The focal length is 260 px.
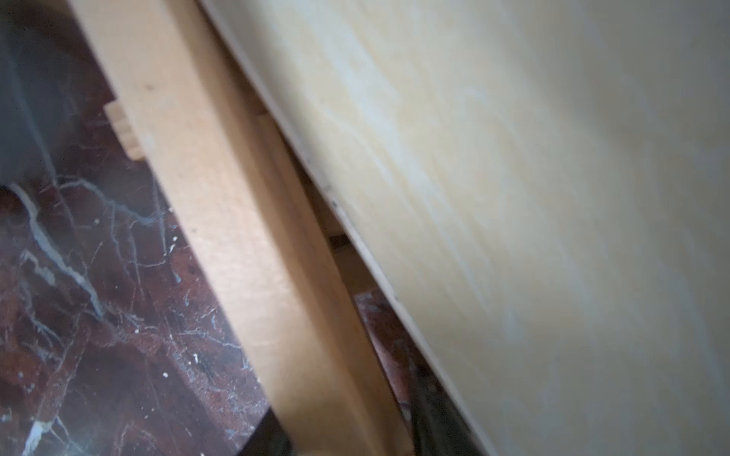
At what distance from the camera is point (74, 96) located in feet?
0.52

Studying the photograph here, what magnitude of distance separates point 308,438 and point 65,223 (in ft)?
0.70

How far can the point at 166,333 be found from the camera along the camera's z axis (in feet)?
0.50

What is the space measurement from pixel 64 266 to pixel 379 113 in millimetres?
233

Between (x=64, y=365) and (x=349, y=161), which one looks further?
(x=64, y=365)

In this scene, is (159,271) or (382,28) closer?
(382,28)

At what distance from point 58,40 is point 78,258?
129 mm

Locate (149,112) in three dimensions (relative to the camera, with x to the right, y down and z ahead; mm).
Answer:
(-45, -24, 56)

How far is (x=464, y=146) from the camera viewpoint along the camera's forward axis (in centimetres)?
6.1

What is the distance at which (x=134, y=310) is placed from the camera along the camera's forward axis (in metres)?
0.16

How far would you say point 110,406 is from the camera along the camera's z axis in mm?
166

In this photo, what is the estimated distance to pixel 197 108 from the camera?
0.06m

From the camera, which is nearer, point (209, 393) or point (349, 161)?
point (349, 161)

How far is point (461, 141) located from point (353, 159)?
26 millimetres

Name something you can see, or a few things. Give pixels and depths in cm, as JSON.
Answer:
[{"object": "easel bar", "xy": [244, 236], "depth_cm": 5.6}]

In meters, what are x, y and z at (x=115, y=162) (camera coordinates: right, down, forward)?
(-0.146, -0.038, 0.154)

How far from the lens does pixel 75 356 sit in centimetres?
17.1

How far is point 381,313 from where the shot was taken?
0.389ft
